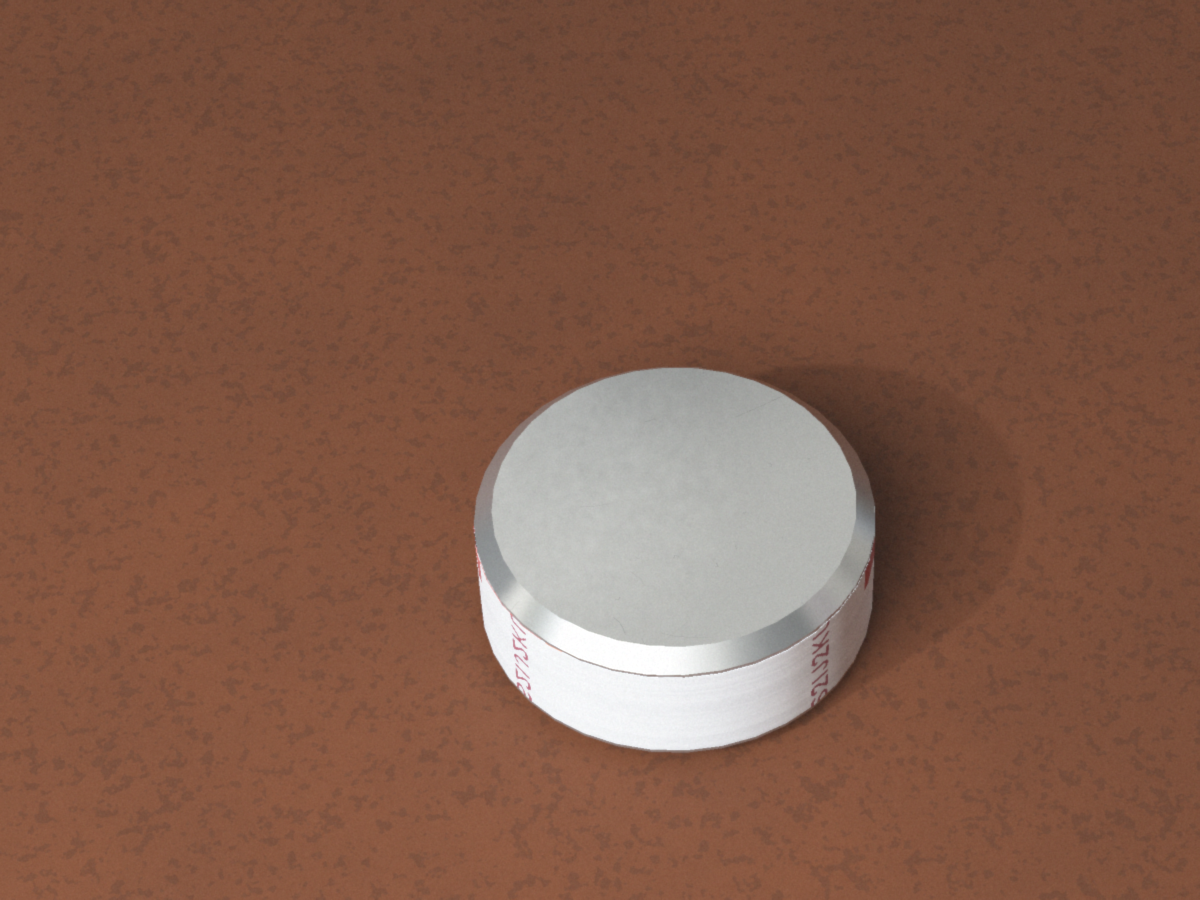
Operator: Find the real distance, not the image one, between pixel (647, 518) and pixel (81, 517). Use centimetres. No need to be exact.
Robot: 14 centimeters
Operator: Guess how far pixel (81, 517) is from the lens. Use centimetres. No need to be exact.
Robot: 72 centimeters
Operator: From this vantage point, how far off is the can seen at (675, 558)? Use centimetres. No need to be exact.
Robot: 66 centimeters
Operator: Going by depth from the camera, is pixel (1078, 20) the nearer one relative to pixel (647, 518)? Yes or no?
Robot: no
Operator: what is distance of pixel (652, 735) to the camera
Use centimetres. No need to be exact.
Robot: 66 centimeters
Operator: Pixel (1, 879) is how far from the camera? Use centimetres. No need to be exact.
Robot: 66 centimeters
